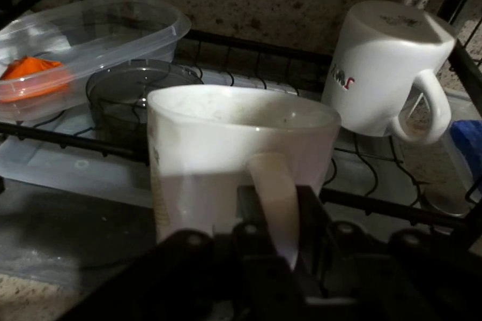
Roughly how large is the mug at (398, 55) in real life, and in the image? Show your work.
Physical span ≈ 12.6 cm
Opposite edges: (379, 136), (411, 7)
Span in pixels = √((411 - 379)² + (136 - 7)²) = 133 px
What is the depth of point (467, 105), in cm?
45.8
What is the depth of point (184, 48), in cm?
49.8
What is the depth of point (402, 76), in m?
0.345
